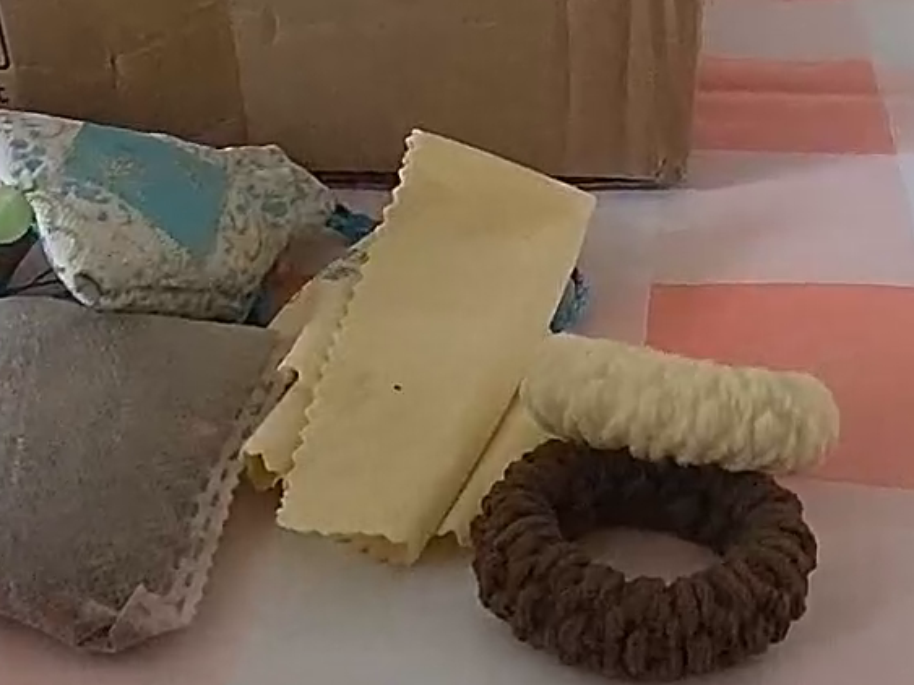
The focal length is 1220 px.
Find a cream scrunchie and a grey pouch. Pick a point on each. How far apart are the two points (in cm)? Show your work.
Cream scrunchie: at (677, 421), depth ≈ 16.7 cm
Grey pouch: at (13, 478), depth ≈ 17.4 cm
Offset in the image plane ≈ 10.2 cm
Depth offset = 17.4 - 16.7 = 0.7 cm
Distance = √(offset in the image plane² + depth offset²) = √(10.2² + 0.7²) = 10.2 cm
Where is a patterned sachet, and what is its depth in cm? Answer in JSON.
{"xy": [150, 210], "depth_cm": 19.3}
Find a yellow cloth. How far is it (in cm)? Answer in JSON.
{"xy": [427, 346], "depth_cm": 20.3}
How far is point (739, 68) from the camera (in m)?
0.313
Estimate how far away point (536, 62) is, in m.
0.242
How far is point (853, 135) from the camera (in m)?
0.286
